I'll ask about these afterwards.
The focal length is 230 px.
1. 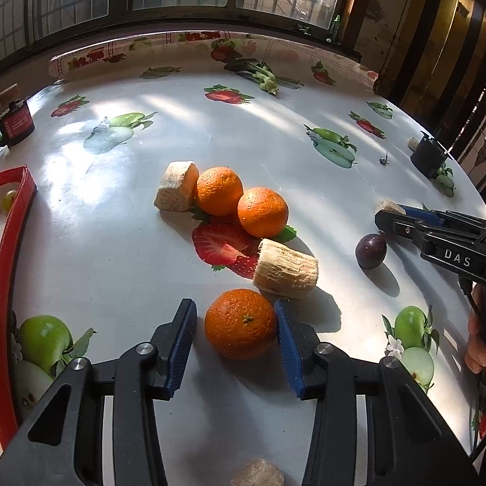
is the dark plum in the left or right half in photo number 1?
right
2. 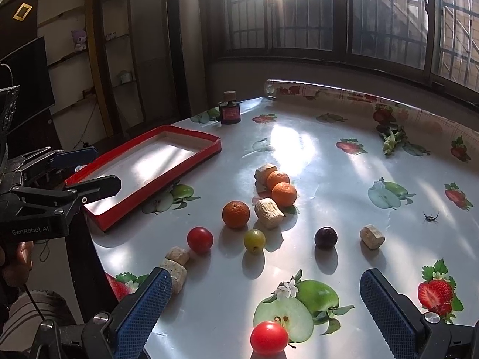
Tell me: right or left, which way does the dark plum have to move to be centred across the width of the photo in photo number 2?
left
